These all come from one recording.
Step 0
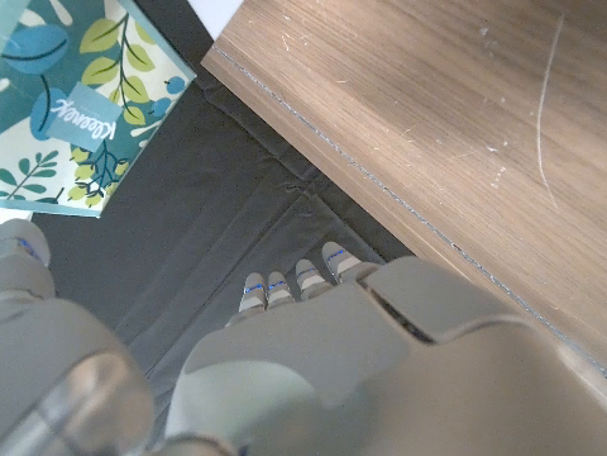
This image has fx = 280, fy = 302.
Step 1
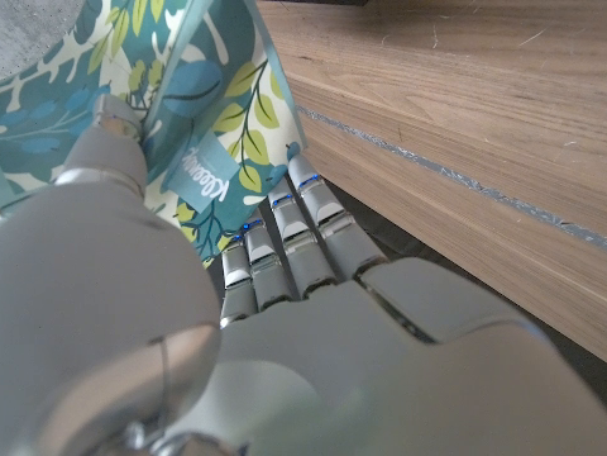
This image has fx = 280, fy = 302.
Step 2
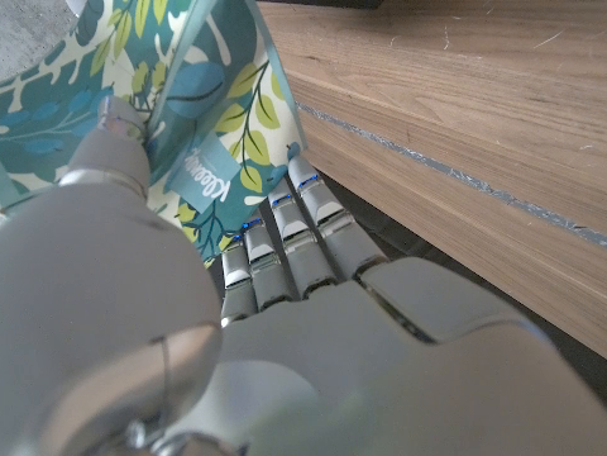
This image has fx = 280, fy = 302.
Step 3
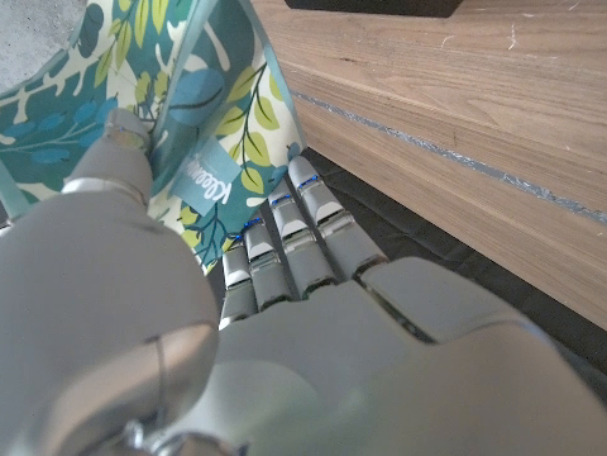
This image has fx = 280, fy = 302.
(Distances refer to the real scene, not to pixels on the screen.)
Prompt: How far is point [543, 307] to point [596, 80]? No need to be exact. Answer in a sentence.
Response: distance from point [543, 307] to point [596, 80] is roughly 415 millimeters

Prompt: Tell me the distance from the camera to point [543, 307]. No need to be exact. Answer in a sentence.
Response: Along the camera's viewing axis, point [543, 307] is 521 millimeters out.

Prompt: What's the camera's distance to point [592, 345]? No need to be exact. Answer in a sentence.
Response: Measured from the camera, point [592, 345] is 479 millimeters away.

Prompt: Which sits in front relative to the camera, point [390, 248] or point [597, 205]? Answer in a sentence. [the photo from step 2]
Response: Between point [390, 248] and point [597, 205], the one that comes first in depth is point [597, 205].

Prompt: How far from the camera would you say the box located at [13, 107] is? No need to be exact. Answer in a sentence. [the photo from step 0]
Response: Seen from the camera, the box located at [13, 107] lies at a depth of 115 millimeters.

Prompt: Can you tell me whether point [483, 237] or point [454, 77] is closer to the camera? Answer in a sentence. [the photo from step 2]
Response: Comparing how far point [483, 237] and point [454, 77] are from the camera, the nearer is point [454, 77].

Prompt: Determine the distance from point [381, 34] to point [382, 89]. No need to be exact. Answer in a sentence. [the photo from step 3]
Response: From point [381, 34] to point [382, 89] it is 83 millimeters.

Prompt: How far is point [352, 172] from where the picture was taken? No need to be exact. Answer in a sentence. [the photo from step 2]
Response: The distance from the camera to point [352, 172] is 661 millimeters.

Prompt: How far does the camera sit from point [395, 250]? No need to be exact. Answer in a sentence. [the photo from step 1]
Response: From the lens, point [395, 250] is about 655 millimeters away.

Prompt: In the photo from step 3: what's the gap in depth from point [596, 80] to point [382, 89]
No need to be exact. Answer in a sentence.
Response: Seen from the camera, point [382, 89] lies further off than point [596, 80] by about 187 millimeters.

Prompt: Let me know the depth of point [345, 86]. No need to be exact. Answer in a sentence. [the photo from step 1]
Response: The depth at point [345, 86] is 413 millimeters.

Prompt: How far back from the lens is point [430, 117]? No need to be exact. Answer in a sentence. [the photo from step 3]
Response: Point [430, 117] sits 382 millimeters from the camera.

